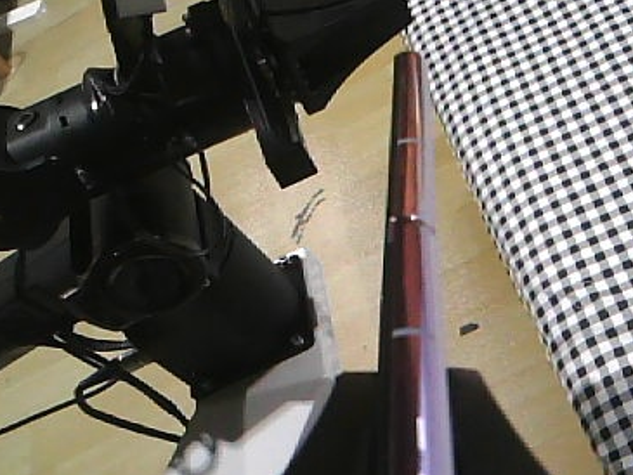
Input: How far is point 503,351 from where the picture was taken? A rough figure will do. Spell it out.
Output: One thousand three hundred seventy-two millimetres
Input: How far are point 99,451 and point 304,378 from each other? A rough figure will do. Spell it out.
Output: One thousand eighty-three millimetres
Input: Of point 99,451 and point 432,340, which one is farther from the camera?
Output: Point 99,451
Input: Along the viewing direction, how far away is point 304,378? A rough figure will do. Spell it out.
Output: Five hundred eighty-six millimetres
